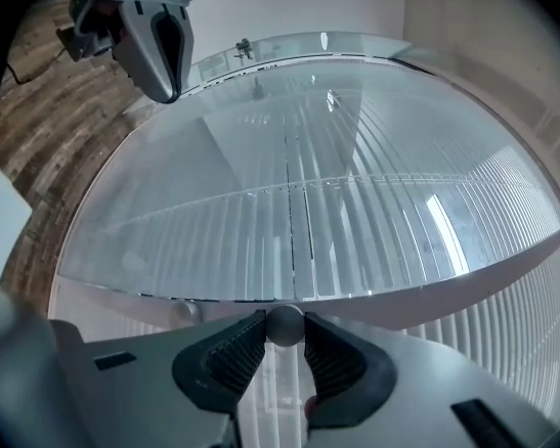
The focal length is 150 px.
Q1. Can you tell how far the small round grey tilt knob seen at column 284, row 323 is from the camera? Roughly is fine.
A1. 10 cm

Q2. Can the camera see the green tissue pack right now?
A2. no

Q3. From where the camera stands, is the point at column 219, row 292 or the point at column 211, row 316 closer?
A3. the point at column 211, row 316

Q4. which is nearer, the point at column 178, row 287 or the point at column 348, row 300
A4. the point at column 348, row 300

